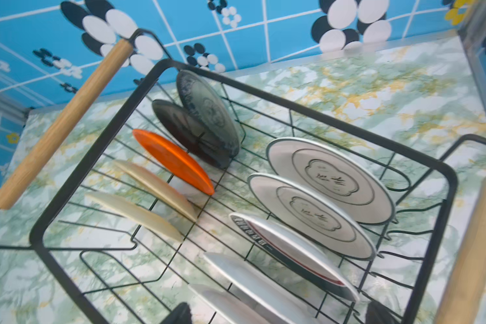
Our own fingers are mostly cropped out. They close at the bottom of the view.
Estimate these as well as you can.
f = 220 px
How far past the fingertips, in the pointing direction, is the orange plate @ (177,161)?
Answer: Around 24.2 centimetres forward.
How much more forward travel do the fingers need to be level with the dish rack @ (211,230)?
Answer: 26.2 centimetres in the pointing direction.
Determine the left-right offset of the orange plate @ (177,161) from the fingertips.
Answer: About 14.4 centimetres to the left.
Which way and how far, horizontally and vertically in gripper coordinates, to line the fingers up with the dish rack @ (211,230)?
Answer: Move the gripper 11.4 centimetres to the left and 15.0 centimetres down.
